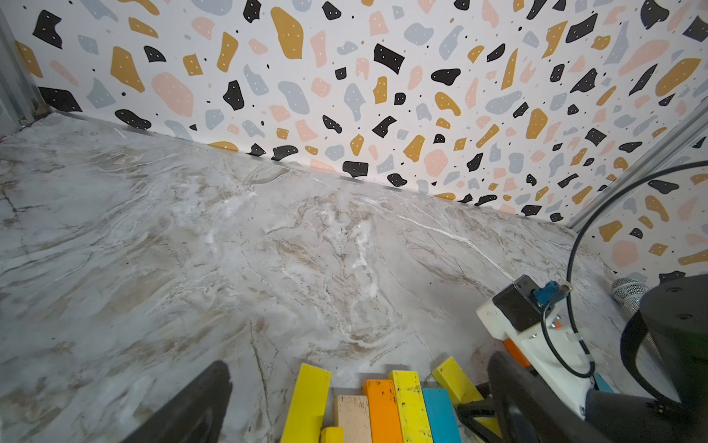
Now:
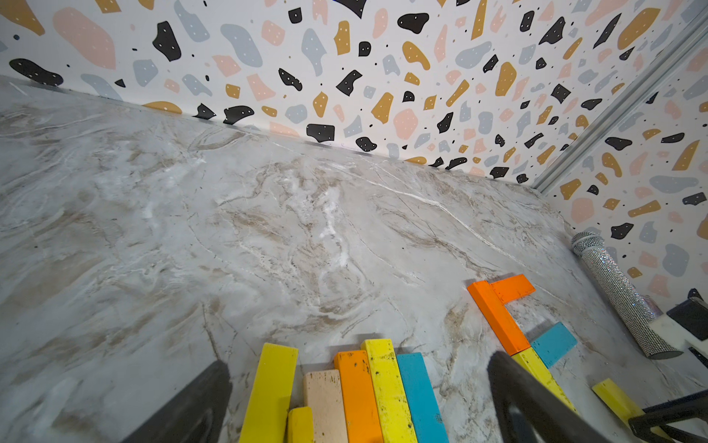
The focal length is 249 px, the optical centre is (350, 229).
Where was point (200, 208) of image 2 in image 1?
[251, 235]
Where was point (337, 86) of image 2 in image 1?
[373, 130]
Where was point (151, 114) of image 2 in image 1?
[215, 153]
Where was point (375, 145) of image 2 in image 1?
[405, 181]
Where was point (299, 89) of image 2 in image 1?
[339, 131]
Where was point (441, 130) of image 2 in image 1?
[471, 168]
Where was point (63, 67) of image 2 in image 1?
[153, 115]
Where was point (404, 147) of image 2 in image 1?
[433, 184]
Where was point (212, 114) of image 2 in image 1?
[263, 152]
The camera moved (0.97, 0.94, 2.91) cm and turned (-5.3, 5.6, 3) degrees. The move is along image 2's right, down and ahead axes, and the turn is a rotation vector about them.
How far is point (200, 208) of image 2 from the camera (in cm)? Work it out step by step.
In image 1: (251, 235)
Lens distortion: small
Without the rotation = (251, 235) rotated by (5.3, -5.6, -3) degrees = (221, 218)
Parallax in x = 221 − 200 = 21 px
Pixels from centre = 221 − 350 = -129 px
Depth = (focal length × move right − pixels from centre × move ahead) ÷ parallax = (249 × 0.97 − (-129) × 2.91) ÷ 21 = (241.53 − (-375.39)) ÷ 21 = 616.92 ÷ 21 = 29.4 cm
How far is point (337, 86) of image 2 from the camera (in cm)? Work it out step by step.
In image 1: (373, 130)
Lens distortion: small, but non-square pixels can throw off triangulation
Depth ≈ 43.6 cm
